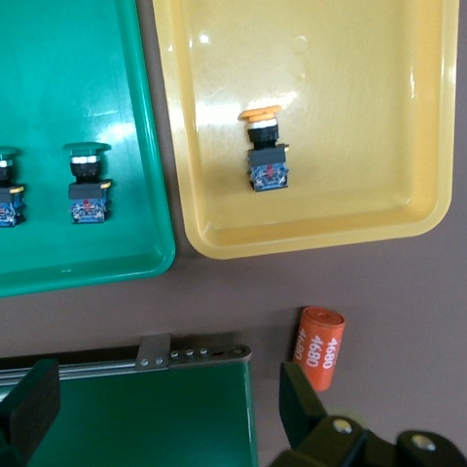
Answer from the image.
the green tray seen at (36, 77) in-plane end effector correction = 14.7cm to the left / 19.1cm up.
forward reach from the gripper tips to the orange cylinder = 22.4cm.
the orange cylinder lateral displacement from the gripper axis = 14.4cm to the right.
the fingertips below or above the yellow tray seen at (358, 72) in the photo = Below.
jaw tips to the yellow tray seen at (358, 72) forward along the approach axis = 22.5cm.
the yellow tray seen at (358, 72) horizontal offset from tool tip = 17.0cm to the right.
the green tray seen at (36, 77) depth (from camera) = 37.0cm.
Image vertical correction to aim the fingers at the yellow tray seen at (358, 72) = Up.
